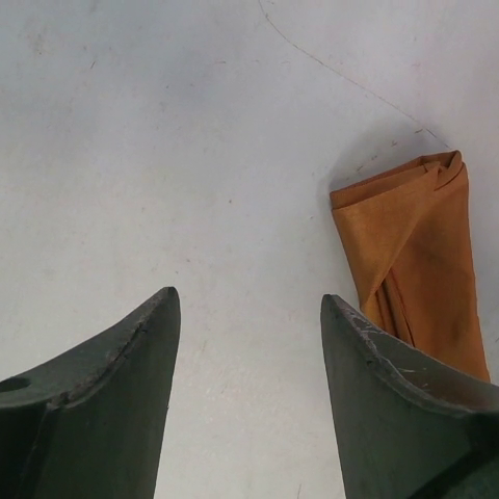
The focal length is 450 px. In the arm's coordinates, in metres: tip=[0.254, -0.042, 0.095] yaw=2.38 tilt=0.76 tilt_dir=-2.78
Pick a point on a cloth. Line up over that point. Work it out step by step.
Cloth: at (400, 213)
Going straight down, the gripper lands at: (183, 253)
Gap right in the image: about 0.116 m
Gap up in the image: about 0.017 m
Image right, in the arm's axes = (cos(yaw), sin(yaw)) = (cos(2.38), sin(2.38)) = (-0.724, 0.690)
Image up, in the arm's axes = (-sin(yaw), cos(yaw)) = (-0.690, -0.724)
Move = gap right * image right + gap up * image up = 0.116 * (-0.724, 0.690) + 0.017 * (-0.690, -0.724) = (-0.096, 0.068) m
Target = tip + move = (0.254, -0.042) + (-0.096, 0.068) = (0.158, 0.026) m
Distance to move = sqrt((-0.096)^2 + 0.068^2) = 0.118 m
Lined up before moving (within 0.02 m)? 0.118 >= 0.02, so no
